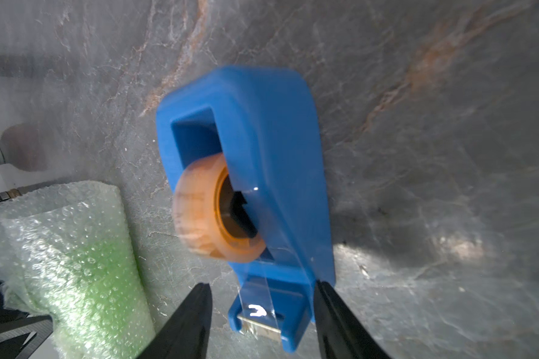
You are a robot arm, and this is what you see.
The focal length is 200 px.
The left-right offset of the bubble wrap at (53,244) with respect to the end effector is 18.6 cm to the left.
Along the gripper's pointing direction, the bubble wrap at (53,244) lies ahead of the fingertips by 7.2 cm.
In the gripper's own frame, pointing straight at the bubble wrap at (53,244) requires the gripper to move down.
